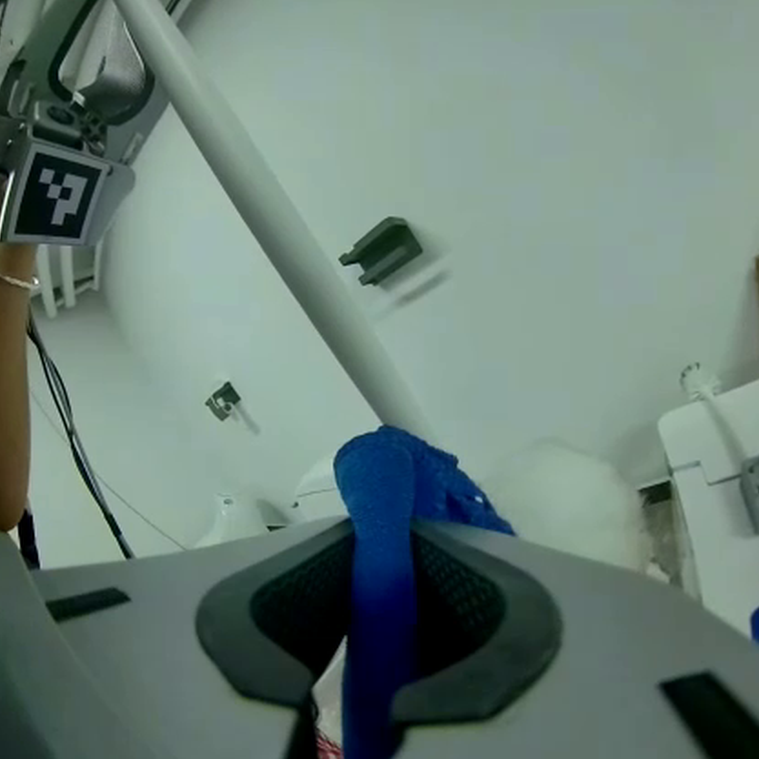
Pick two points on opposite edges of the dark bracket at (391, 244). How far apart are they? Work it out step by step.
Real size ≈ 14.9 cm
Edge pixels: (361, 266), (410, 231)
Size in pixels = √((410 - 361)² + (266 - 231)²) = 60 px
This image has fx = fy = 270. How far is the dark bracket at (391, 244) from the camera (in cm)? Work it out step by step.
Distance from the camera = focal length · real size / size in pixels = 270 · 14.9 / 60 = 67.0 cm
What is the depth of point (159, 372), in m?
1.647
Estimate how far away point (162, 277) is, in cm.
115.2
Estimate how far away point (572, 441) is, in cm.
71.0
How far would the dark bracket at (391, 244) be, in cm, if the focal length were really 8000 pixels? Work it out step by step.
Distance from the camera = focal length · real size / size in pixels = 8000 · 14.9 / 60 = 1986.7 cm
